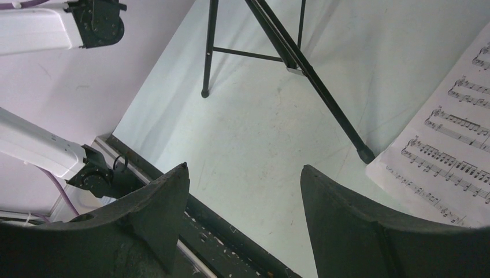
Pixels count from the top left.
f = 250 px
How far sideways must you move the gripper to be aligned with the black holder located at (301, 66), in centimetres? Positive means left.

-7.3

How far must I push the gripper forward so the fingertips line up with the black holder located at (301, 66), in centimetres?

19.6

